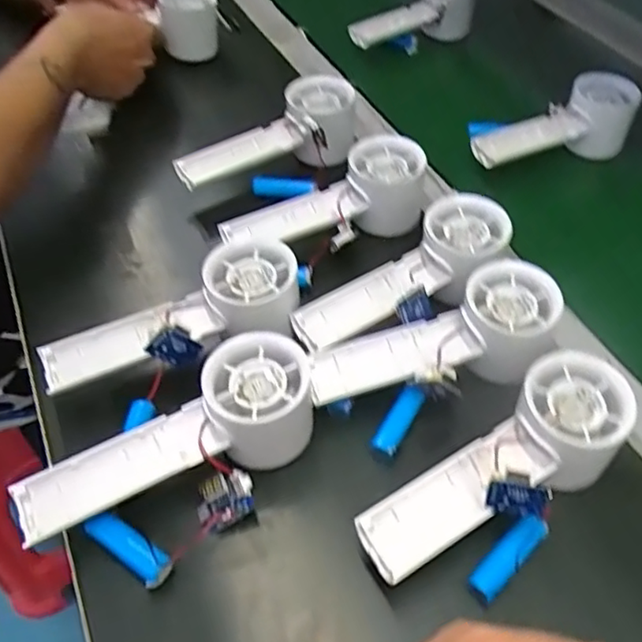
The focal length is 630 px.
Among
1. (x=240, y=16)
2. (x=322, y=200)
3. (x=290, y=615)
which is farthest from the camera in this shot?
(x=240, y=16)

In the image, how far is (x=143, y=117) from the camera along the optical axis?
2.039ft

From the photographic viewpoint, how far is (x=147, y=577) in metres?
0.32

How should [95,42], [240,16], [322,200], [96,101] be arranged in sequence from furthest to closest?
[240,16] > [96,101] > [95,42] > [322,200]

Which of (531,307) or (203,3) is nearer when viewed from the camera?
(531,307)

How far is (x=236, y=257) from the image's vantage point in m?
0.40

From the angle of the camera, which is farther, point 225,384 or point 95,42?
point 95,42

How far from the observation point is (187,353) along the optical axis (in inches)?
14.93

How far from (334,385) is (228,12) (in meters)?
0.51

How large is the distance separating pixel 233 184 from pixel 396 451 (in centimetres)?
26.2

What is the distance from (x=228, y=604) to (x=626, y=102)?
50.3 centimetres

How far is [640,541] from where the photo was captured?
354 millimetres

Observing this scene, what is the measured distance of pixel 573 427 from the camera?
12.47 inches

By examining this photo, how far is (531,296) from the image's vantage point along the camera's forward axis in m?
0.38

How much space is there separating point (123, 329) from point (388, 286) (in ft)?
0.57

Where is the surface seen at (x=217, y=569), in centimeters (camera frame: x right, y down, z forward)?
(-5.3, 12.8, 33.7)

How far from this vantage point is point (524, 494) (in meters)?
0.30

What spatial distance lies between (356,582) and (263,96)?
1.613 feet

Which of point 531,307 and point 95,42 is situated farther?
point 95,42

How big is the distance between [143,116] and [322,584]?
18.78 inches

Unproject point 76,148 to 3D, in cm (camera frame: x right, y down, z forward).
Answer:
(-23.3, -16.6, 61.4)

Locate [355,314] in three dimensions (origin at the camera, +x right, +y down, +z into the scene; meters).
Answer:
(0.024, -0.005, 0.421)

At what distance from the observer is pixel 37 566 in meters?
0.97
